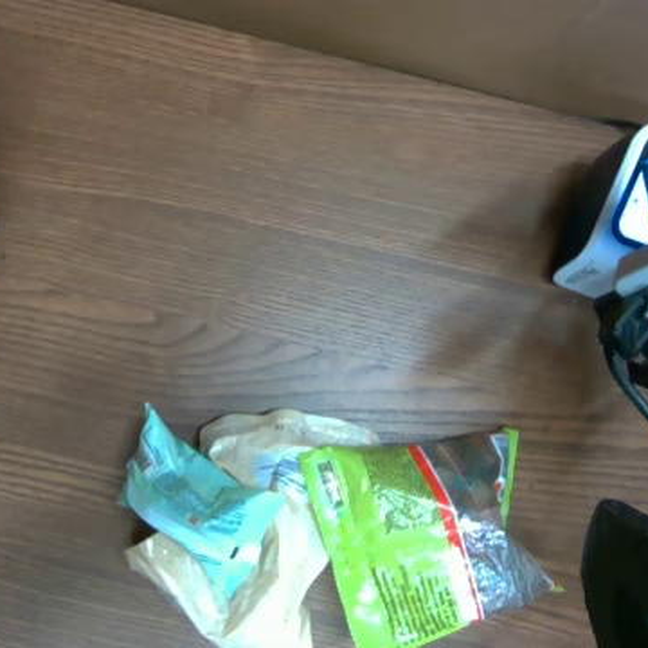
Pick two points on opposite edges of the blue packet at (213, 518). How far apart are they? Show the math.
Real size ≈ 10.4 cm
Edge pixels: (129, 461), (259, 549)
Size in pixels = √((259 − 129)² + (549 − 461)²) = 157 px
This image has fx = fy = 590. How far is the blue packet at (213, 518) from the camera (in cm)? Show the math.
Distance from the camera = focal length × real size ÷ size in pixels = 590 × 10.4 ÷ 157 = 39.1 cm
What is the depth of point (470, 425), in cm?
46.6
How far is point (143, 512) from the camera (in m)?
0.38
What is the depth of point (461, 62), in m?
0.48
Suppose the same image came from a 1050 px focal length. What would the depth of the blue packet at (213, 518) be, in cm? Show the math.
Distance from the camera = focal length × real size ÷ size in pixels = 1050 × 10.4 ÷ 157 = 69.6 cm
